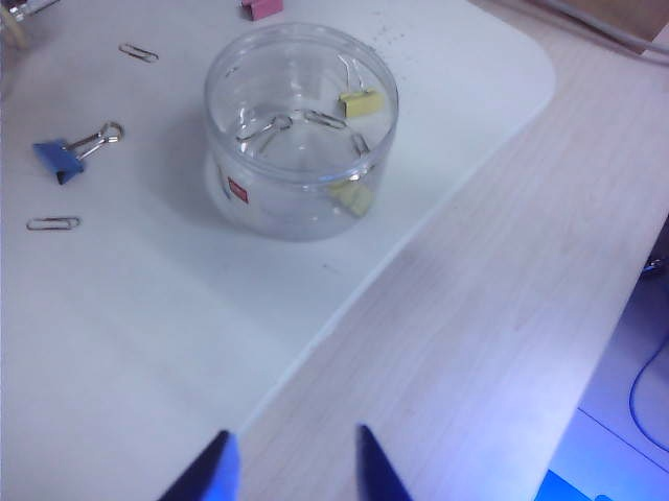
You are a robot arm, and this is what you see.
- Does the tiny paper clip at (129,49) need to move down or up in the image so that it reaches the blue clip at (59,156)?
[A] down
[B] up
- [A]
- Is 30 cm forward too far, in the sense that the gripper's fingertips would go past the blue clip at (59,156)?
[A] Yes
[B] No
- [A]
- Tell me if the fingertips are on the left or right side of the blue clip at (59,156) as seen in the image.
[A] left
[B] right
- [B]
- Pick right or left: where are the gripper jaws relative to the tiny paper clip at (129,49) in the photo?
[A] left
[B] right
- [B]
